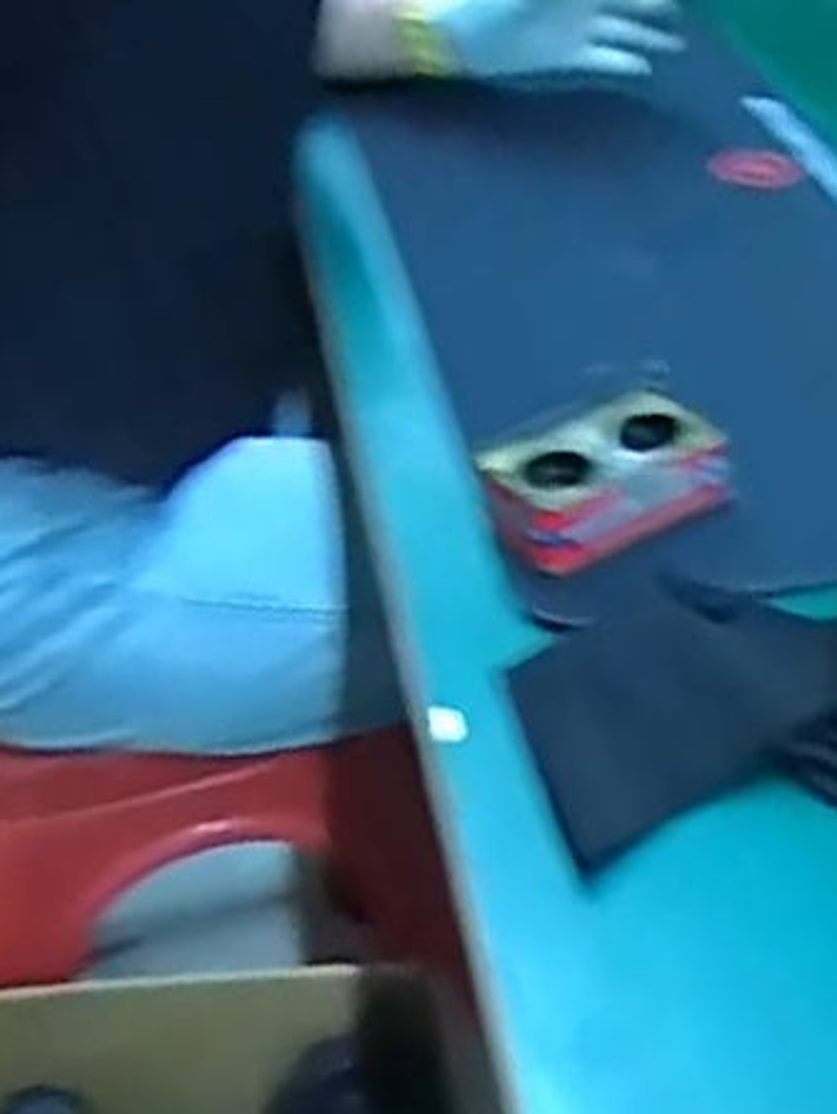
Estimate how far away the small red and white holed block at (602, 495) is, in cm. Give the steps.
Edge pixels: (492, 526), (725, 434)
True span ≈ 10.7 cm
Apparent span = √((725 - 492)² + (526 - 434)²) = 251 px
Focal length ≈ 1580 px
Distance = focal length · true span / apparent span = 1580 · 10.7 / 251 = 67.4 cm
